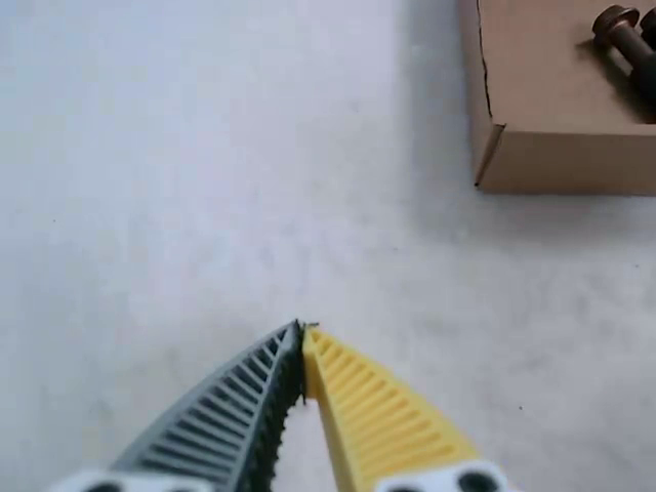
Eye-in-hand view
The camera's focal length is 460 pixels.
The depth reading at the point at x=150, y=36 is 26.1 cm.
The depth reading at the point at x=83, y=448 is 16.7 cm.
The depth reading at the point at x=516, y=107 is 21.4 cm.
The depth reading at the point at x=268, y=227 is 20.1 cm.
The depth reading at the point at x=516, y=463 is 15.4 cm.
